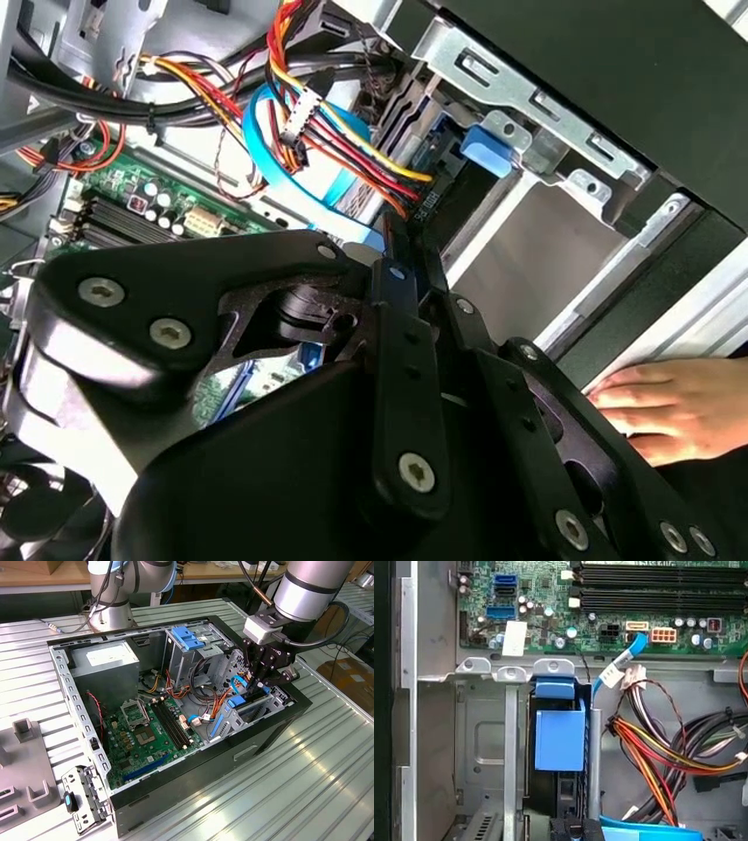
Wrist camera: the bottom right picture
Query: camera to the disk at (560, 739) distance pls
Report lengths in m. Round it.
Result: 0.17 m
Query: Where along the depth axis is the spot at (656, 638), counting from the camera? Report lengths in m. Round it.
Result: 0.29 m
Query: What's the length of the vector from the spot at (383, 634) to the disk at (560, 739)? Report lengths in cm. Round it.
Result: 8 cm
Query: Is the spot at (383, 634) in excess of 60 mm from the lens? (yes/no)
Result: yes
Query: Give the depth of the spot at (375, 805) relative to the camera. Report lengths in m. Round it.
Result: 0.15 m
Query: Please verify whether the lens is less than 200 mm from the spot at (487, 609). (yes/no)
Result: no
